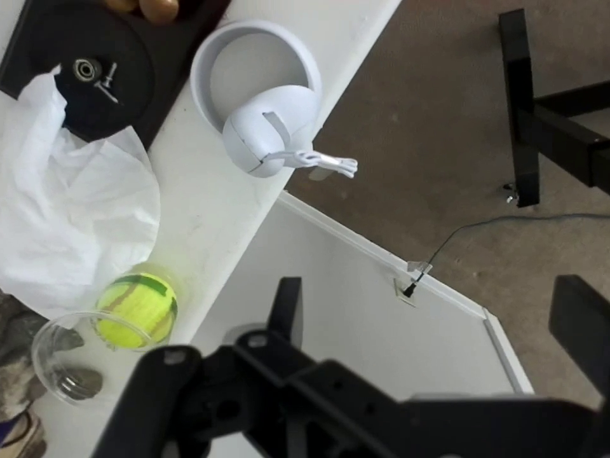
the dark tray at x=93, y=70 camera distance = 34.1 cm
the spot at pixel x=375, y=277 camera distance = 153.0 cm
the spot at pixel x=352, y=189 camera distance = 162.9 cm
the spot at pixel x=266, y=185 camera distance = 39.1 cm
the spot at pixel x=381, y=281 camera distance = 152.4 cm
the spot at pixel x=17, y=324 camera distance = 44.0 cm
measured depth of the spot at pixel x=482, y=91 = 142.4 cm
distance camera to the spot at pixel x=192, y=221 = 40.9 cm
